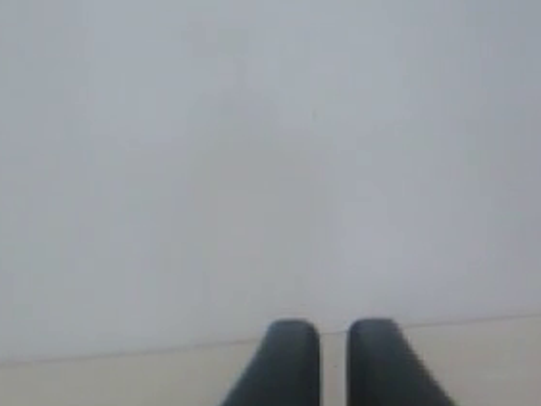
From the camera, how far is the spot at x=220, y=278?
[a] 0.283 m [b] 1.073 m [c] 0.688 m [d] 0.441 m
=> [c] 0.688 m
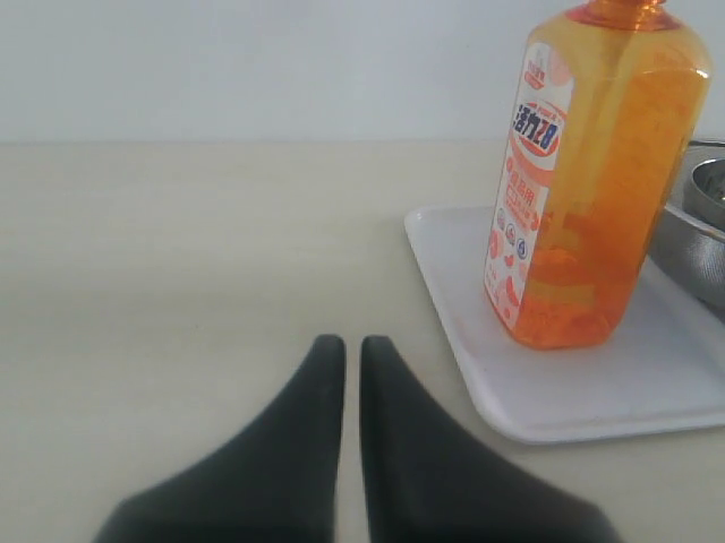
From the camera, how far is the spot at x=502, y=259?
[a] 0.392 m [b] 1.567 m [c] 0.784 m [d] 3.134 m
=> [a] 0.392 m
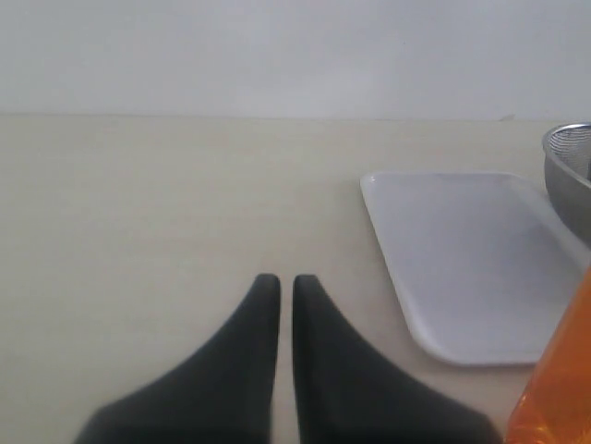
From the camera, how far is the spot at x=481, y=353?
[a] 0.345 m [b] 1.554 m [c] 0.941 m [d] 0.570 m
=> [a] 0.345 m
